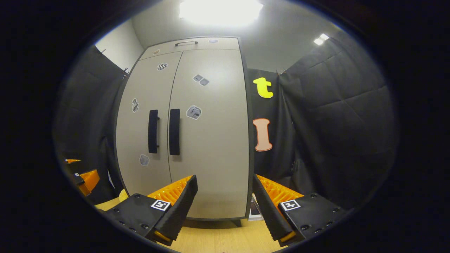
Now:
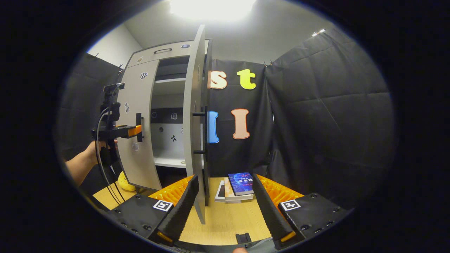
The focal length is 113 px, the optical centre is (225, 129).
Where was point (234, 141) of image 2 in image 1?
[257, 154]
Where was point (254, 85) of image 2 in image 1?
[271, 93]
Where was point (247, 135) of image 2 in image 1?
[270, 146]
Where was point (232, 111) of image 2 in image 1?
[254, 122]
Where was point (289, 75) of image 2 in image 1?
[308, 81]
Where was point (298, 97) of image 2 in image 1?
[320, 101]
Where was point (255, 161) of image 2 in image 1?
[279, 172]
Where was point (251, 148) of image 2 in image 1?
[274, 160]
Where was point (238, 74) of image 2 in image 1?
[255, 82]
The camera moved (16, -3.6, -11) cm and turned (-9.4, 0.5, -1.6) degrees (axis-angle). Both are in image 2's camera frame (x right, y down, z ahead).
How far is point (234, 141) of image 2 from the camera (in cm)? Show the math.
Same point in image 1: (257, 154)
Lens distortion: too large to triangulate
Depth by eye: about 100.2 cm
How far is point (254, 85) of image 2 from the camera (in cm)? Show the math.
Same point in image 1: (271, 93)
Lens distortion: too large to triangulate
Depth by eye: about 99.9 cm
